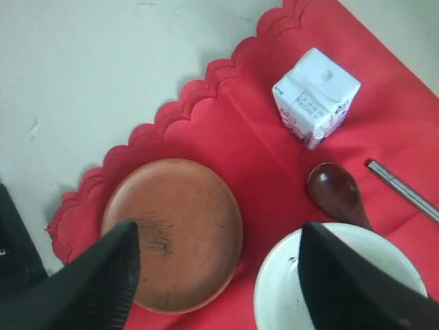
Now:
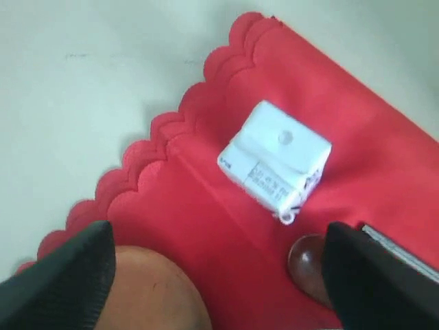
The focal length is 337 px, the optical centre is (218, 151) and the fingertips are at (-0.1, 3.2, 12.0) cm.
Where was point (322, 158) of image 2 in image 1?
[352, 92]
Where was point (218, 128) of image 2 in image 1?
[263, 76]
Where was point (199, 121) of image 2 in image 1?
[248, 68]
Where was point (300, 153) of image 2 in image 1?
[336, 87]
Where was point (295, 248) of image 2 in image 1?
[315, 170]
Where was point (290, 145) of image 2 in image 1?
[329, 81]
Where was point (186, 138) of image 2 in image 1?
[236, 81]
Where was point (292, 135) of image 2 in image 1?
[332, 74]
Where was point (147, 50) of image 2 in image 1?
[208, 5]
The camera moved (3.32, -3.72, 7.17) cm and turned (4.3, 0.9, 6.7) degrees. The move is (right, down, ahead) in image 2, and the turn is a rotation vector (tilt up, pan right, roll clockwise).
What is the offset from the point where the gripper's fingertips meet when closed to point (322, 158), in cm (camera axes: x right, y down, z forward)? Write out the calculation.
Same point in image 1: (352, 92)
Lens distortion: small
With the camera's turn undone = (352, 92) rotated by (-4.3, -0.9, -6.7) degrees = (338, 103)
Disparity in y = 103 - 158 = -55 px
Pixels from centre = 103 - 151 = -48 px
Depth = (focal length × move down - pixels from centre × move ahead) / disparity = (337 × (-3.72) - (-48) × 7.17) / (-55) = (-1253.64 - (-344.16)) / (-55) = -909.48 / (-55) = 16.5 cm
Right of the camera = (x - centre x) × depth / focal length = (322 - 218) × 16.5 / 337 = 5.1 cm
Down from the camera = (y - centre y) × depth / focal length = (158 - 151) × 16.5 / 337 = 0.3 cm
Offset = (right, down, depth) - fingertips = (5.1, 0.3, 16.5) - (-0.1, 3.2, 12.0) = (5.2, -2.9, 4.5) cm
Is that point where the fingertips would close? no
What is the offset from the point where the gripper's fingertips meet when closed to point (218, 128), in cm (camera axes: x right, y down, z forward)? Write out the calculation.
Same point in image 1: (263, 76)
Lens distortion: small
With the camera's turn undone = (263, 76) rotated by (-4.3, -0.9, -6.7) degrees = (250, 98)
Disparity in x = 250 - 218 = 32 px
Pixels from centre = 250 - 218 = 32 px
Depth = (focal length × move right - pixels from centre × move ahead) / disparity = (337 × 3.32 - 32 × 7.17) / 32 = (1118.84 - 229.44) / 32 = 889.4 / 32 = 27.8 cm
Right of the camera = (x - centre x) × depth / focal length = (218 - 218) × 27.8 / 337 = 0.0 cm
Down from the camera = (y - centre y) × depth / focal length = (128 - 151) × 27.8 / 337 = -1.9 cm
Offset = (right, down, depth) - fingertips = (0.0, -1.9, 27.8) - (-0.1, 3.2, 12.0) = (0.1, -5.1, 15.8) cm
Is that point where the fingertips would close? no
